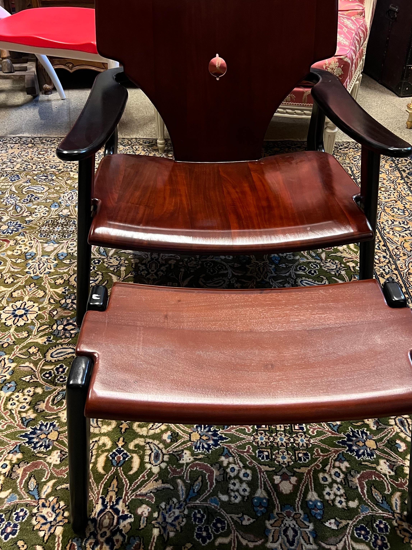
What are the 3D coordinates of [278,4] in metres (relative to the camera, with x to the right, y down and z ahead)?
(0.20, -0.76, 1.38)

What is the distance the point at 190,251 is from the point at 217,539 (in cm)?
63

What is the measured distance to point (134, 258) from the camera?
186 centimetres

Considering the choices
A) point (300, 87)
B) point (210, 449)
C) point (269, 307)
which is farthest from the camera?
point (300, 87)

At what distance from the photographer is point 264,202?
1.34m

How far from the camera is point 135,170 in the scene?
4.77 ft

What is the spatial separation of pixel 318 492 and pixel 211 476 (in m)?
0.25

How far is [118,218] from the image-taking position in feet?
4.08

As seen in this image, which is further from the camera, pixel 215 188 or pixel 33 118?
pixel 33 118

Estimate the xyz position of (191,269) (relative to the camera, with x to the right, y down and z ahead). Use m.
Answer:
(-0.05, -0.02, 1.82)

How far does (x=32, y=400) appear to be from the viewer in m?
1.37

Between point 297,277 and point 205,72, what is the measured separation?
2.45 feet

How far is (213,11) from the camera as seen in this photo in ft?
4.54

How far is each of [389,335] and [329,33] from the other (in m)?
0.93

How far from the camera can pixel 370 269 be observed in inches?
54.1

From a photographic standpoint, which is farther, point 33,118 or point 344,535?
point 33,118

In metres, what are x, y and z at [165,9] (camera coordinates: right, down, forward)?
(-0.11, -0.74, 1.37)

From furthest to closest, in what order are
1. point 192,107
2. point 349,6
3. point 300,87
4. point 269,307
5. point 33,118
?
point 33,118
point 349,6
point 300,87
point 192,107
point 269,307

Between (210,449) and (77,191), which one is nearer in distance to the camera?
(210,449)

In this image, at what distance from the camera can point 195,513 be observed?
114 centimetres

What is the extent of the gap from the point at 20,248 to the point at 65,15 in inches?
54.1

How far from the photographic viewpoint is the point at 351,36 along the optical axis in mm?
2151

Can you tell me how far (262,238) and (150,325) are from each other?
1.22ft
